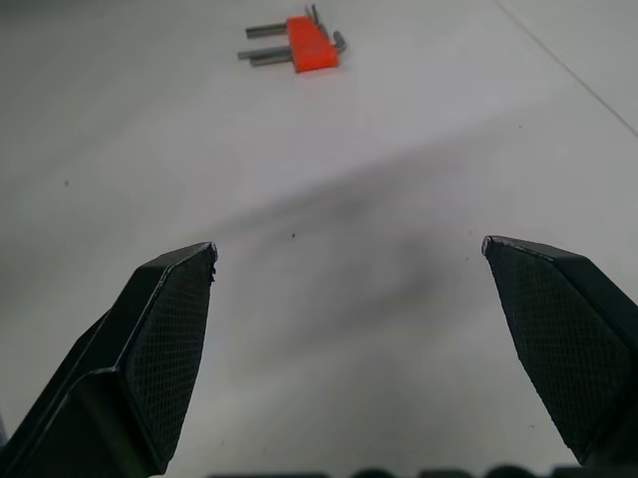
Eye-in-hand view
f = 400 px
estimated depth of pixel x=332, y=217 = 21.1 centimeters
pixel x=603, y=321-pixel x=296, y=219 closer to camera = pixel x=603, y=321
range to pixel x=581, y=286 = 6.9 centimeters
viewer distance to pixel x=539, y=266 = 7.9 centimeters
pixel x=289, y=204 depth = 21.4 centimeters
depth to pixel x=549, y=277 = 7.6 centimeters
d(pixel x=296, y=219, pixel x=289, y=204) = 1.0 centimeters
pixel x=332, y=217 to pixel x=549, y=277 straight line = 14.1 centimeters
